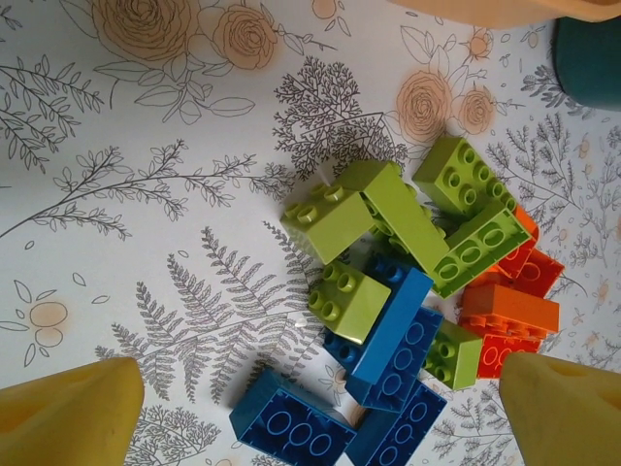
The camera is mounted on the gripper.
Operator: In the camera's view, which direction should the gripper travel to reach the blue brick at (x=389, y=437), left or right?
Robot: Right.
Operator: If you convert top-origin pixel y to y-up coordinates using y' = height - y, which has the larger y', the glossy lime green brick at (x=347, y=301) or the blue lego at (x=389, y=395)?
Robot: The glossy lime green brick.
